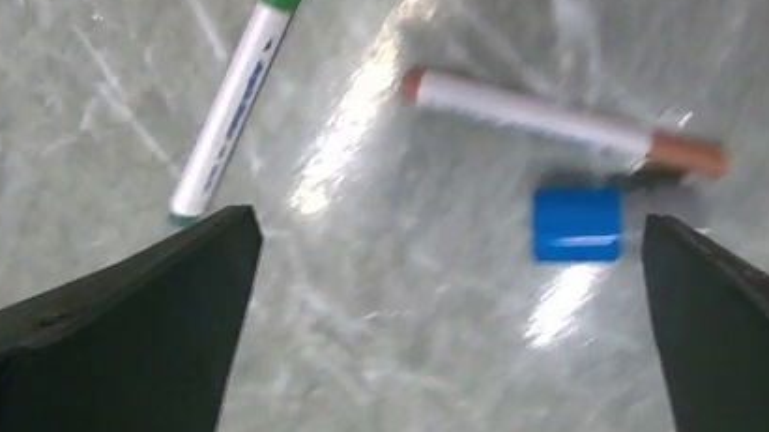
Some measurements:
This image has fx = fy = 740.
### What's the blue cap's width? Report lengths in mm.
31

